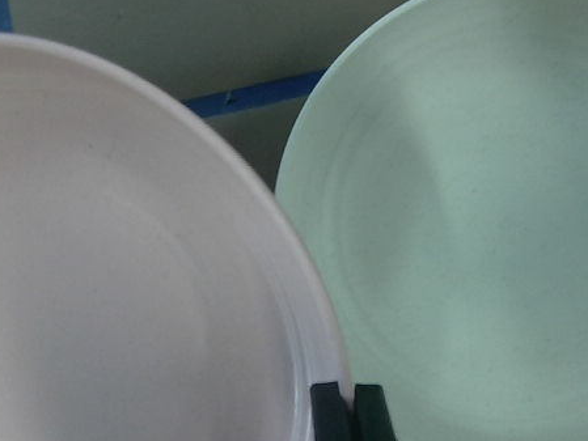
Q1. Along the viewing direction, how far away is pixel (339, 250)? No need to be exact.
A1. 26 cm.

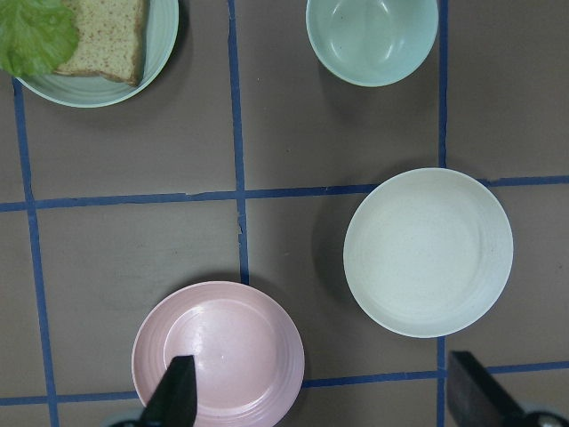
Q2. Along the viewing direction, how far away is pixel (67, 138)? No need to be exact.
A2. 47 cm.

